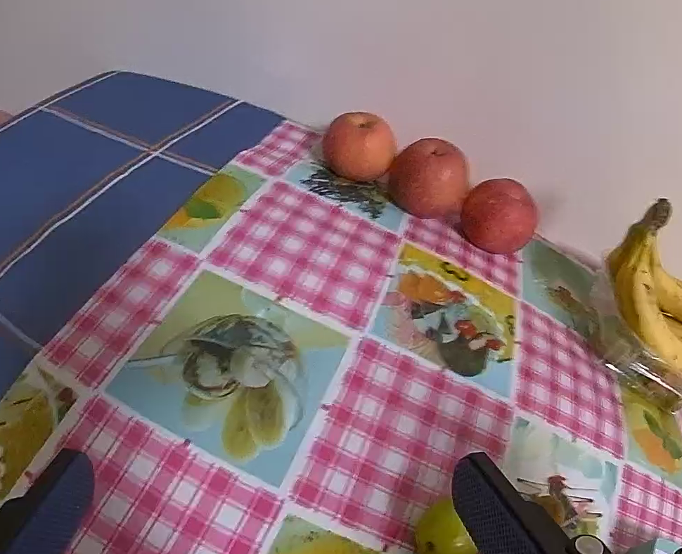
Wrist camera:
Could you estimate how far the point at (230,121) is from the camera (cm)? 45.6
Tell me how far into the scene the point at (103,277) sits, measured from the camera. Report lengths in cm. 26.7
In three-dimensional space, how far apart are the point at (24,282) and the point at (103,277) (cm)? 6.0
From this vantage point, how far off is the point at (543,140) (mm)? 419
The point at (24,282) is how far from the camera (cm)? 24.2
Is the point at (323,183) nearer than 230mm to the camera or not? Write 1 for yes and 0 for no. 0
